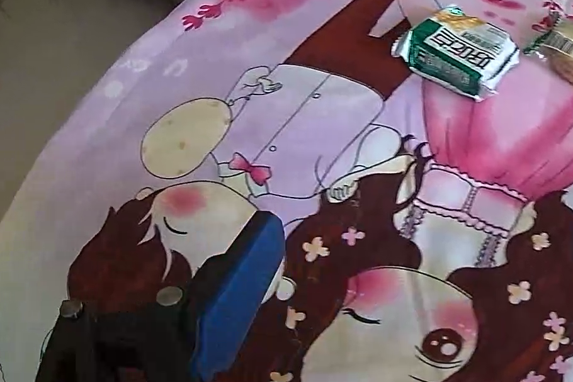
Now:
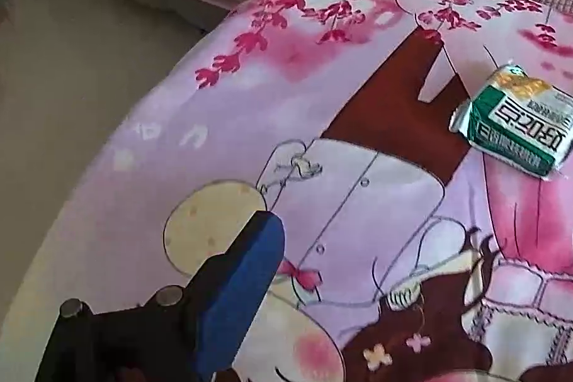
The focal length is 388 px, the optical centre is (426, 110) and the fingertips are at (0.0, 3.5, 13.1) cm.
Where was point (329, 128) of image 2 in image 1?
[290, 56]
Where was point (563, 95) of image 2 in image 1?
[496, 29]
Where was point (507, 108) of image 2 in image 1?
[442, 35]
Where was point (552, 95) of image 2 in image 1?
[485, 28]
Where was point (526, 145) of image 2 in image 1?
[456, 64]
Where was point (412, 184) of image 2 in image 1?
[357, 97]
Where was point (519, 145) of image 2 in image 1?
[451, 65]
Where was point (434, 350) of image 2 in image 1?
[367, 244]
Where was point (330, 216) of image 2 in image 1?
[284, 122]
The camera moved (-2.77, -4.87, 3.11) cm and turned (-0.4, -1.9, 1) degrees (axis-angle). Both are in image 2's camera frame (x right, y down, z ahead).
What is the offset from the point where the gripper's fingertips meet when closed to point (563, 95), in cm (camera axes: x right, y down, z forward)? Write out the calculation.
Match in image 1: (496, 29)
Lens distortion: small
With the camera's turn undone = (496, 29) rotated by (0.4, 1.9, -1) degrees = (508, 24)
Shift in y = 24 - 95 = -71 px
Pixels from centre = 24 - 110 = -86 px
Depth = (focal length * move down - pixels from centre * move ahead) / shift = (388 * (-4.87) - (-86) * 3.11) / (-71) = (-1889.56 - (-267.46)) / (-71) = -1622.1 / (-71) = 22.8 cm
Right of the camera ~ 8.5 cm
Down from the camera ~ -0.9 cm
Offset = (right, down, depth) - fingertips = (8.5, -0.9, 22.8) - (0.0, 3.5, 13.1) = (8.5, -4.4, 9.7) cm
Between the fingers? no
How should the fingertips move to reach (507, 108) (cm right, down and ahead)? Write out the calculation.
Match in image 1: (442, 35)
Lens distortion: small
With the camera's turn undone = (442, 35) rotated by (0.4, 1.9, -1) degrees = (454, 32)
Shift in y = 32 - 108 = -76 px
Pixels from centre = 32 - 110 = -78 px
Depth = (focal length * move down - pixels from centre * move ahead) / shift = (388 * (-4.87) - (-78) * 3.11) / (-76) = (-1889.56 - (-242.58)) / (-76) = -1646.98 / (-76) = 21.7 cm
Right of the camera = (x - centre x) * depth / focal length = (507 - 426) * 21.7 / 388 = 4.5 cm
Down from the camera = (y - centre y) * depth / focal length = (108 - 110) * 21.7 / 388 = -0.1 cm
Offset = (right, down, depth) - fingertips = (4.5, -0.1, 21.7) - (0.0, 3.5, 13.1) = (4.5, -3.6, 8.6) cm
Between the fingers? no
